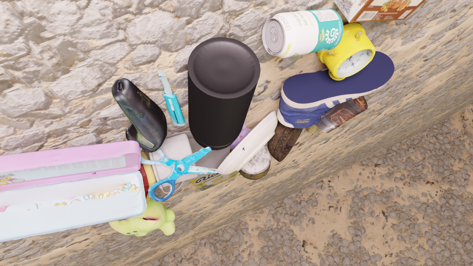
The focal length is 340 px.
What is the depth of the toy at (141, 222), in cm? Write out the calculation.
Edge pixels: (109, 222), (174, 220)
Actual size parallel to the image plane ≈ 16.9 cm
Size in the image = sqrt((174 - 109)^2 + (222 - 220)^2) = 65 px
Distance = focal length * actual size / size in the image = 340 * 16.9 / 65 = 88.4 cm
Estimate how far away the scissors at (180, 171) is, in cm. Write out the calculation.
Edge pixels: (156, 201), (216, 168)
Actual size parallel to the image plane ≈ 10.8 cm
Size in the image = sqrt((216 - 156)^2 + (201 - 168)^2) = 68 px
Distance = focal length * actual size / size in the image = 340 * 10.8 / 68 = 54.0 cm
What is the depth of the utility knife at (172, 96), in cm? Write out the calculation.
Edge pixels: (161, 70), (180, 125)
Actual size parallel to the image plane ≈ 8.4 cm
Size in the image = sqrt((180 - 161)^2 + (125 - 70)^2) = 58 px
Distance = focal length * actual size / size in the image = 340 * 8.4 / 58 = 49.2 cm
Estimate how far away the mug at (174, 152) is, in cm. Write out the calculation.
Edge pixels: (167, 136), (182, 181)
Actual size parallel to the image plane ≈ 8.4 cm
Size in the image = sqrt((182 - 167)^2 + (181 - 136)^2) = 47 px
Distance = focal length * actual size / size in the image = 340 * 8.4 / 47 = 60.8 cm
